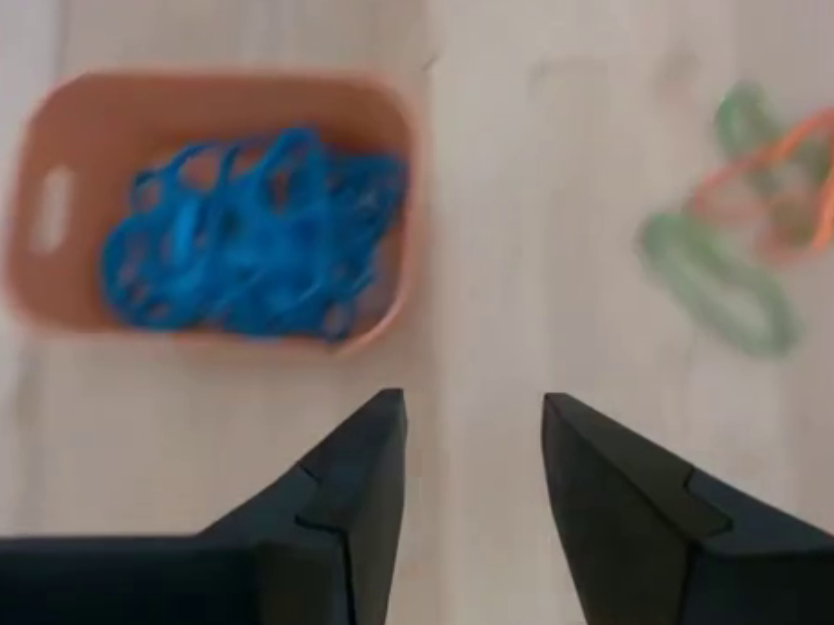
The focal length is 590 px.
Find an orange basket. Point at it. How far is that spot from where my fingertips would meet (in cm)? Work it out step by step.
Where the fingertips would meet: at (479, 413), depth ≈ 10.9 cm
Orange basket: at (119, 119), depth ≈ 24.3 cm
Forward = object depth − fingertip depth = 24.3 − 10.9 = 13.4 cm
Right of the fingertips ≈ -13.8 cm
Down from the fingertips ≈ -10.0 cm
Distance = √(forward² + right² + down²) = √(13.4² + (-13.8)² + (-10.0)²) = 21.7 cm
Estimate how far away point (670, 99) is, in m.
0.263
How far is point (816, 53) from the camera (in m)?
0.261
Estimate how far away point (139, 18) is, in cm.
29.5
